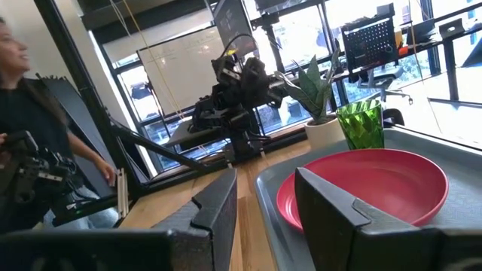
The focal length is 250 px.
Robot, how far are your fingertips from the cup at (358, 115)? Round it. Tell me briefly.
17 inches from the fingertips.
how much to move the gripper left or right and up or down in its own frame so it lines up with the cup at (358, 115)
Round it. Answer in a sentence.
The in-plane displacement from the gripper axis to the cup at (358, 115) amounts to 8 inches to the right and 3 inches down.
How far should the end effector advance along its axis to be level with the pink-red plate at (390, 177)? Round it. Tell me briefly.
Close to 11 inches.
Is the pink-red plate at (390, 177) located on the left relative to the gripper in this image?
no
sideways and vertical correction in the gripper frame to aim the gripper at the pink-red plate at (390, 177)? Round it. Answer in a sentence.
It's 9 inches to the right and 6 inches down in the gripper's frame.
